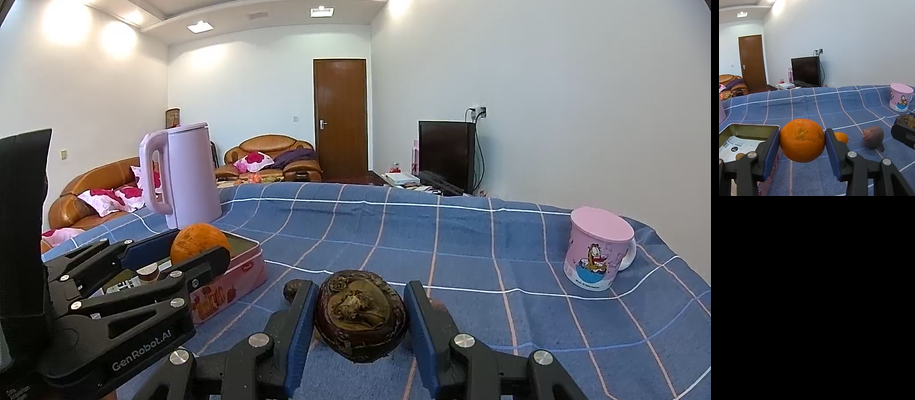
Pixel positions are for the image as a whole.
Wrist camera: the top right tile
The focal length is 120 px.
<question>Edge to edge, how wide is the orange @ (802, 139)? I need it in cm.</question>
<answer>Approx. 4.2 centimetres.</answer>
<question>What distance separates the orange @ (802, 139) from the camera? I need it in cm.</question>
<answer>Approx. 10.2 centimetres.</answer>
<question>Measure the blue checked cloth @ (825, 108) to the orange @ (802, 139), straight line. I need it in cm.</question>
<answer>Approx. 32.3 centimetres.</answer>
